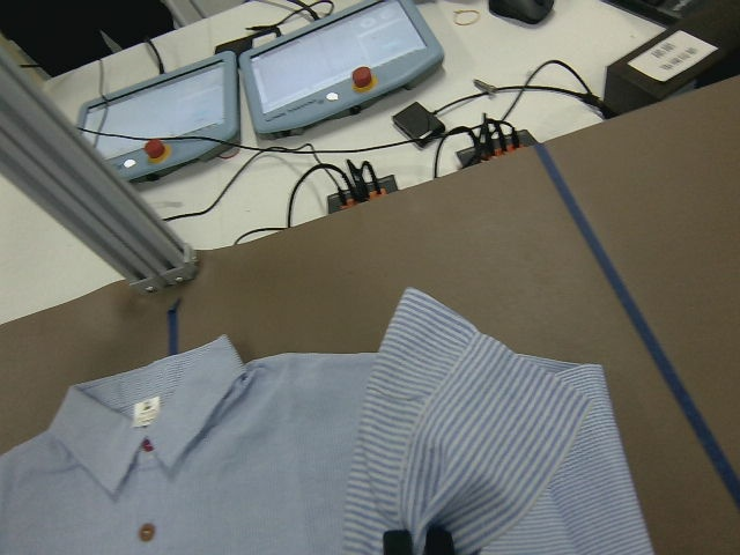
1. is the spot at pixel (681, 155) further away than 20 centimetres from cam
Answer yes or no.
yes
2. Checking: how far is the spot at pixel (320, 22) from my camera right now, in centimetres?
87.4
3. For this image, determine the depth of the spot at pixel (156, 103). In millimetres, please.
874
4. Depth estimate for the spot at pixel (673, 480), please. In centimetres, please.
35.2
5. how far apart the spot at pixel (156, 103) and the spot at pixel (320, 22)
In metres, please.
0.299
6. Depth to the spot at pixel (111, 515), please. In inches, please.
17.2
